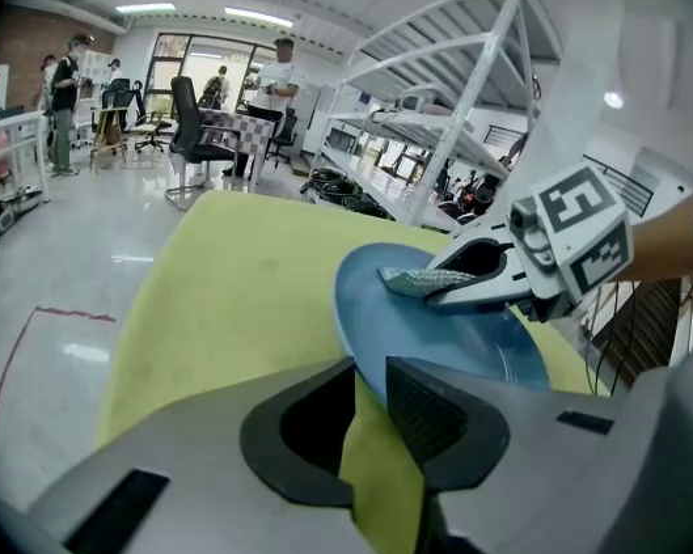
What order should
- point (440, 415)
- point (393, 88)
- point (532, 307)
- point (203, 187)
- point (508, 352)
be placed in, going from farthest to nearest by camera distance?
point (203, 187)
point (393, 88)
point (508, 352)
point (532, 307)
point (440, 415)

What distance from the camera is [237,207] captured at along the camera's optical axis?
0.256 meters

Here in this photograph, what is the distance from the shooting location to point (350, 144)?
4472mm

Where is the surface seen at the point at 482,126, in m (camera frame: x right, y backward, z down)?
(3.978, -4.123, -4.496)

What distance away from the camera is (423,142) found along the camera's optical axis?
1093mm

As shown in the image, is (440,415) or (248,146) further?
(248,146)

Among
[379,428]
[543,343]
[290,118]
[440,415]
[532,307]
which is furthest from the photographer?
[290,118]

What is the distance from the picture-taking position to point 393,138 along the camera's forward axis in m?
1.507

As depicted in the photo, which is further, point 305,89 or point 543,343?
point 305,89

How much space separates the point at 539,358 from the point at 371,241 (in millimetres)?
279

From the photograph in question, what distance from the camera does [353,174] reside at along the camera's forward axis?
1270mm

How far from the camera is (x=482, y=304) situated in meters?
0.160

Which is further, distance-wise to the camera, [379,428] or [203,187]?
[203,187]

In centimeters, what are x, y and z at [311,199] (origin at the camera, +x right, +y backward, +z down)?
(-41.5, -216.1, -88.0)

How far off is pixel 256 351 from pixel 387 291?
0.456 ft

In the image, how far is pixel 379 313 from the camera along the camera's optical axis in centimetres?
18.6

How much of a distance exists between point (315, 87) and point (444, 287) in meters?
5.831

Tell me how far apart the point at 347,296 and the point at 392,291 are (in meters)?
0.061

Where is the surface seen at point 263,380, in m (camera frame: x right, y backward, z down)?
(-0.035, -0.077, 0.044)

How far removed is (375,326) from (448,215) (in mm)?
1507

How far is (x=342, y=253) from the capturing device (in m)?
0.258

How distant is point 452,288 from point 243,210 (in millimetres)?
282

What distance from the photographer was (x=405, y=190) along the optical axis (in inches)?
53.13
